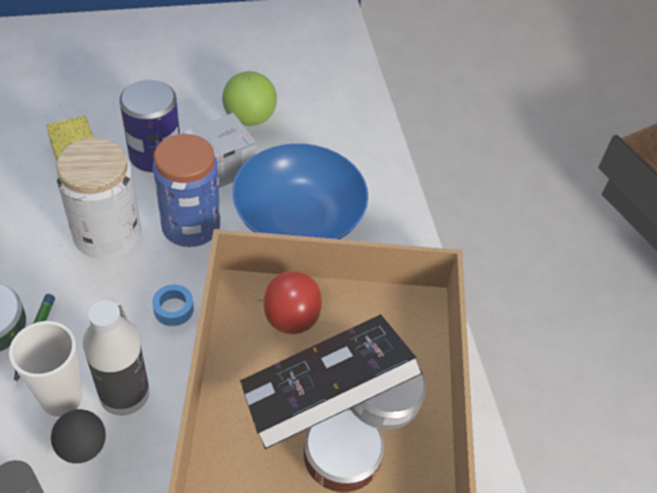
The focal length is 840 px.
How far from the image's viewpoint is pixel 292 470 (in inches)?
35.77

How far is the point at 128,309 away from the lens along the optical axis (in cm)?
102.4

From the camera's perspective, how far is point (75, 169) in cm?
97.4

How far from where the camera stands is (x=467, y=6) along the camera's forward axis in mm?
2603

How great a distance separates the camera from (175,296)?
1035 mm

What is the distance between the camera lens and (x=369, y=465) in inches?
34.71

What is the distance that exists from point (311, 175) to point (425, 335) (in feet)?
0.925

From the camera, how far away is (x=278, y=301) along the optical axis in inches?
37.96

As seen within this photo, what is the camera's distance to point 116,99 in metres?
1.248

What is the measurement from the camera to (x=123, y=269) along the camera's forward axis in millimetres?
1060

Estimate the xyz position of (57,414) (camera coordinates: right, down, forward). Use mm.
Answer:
(-299, 185, 926)

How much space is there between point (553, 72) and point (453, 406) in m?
1.699

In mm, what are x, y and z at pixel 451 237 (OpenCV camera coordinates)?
(295, -22, 2034)

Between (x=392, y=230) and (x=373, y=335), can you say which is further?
(x=392, y=230)

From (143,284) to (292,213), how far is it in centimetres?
22.0

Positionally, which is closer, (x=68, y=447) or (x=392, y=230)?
(x=68, y=447)

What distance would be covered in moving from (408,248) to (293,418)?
0.921ft

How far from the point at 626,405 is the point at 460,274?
37.98 inches

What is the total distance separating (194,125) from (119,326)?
1.514 ft

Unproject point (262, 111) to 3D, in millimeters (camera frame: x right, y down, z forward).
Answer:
(-93, -191, 1188)
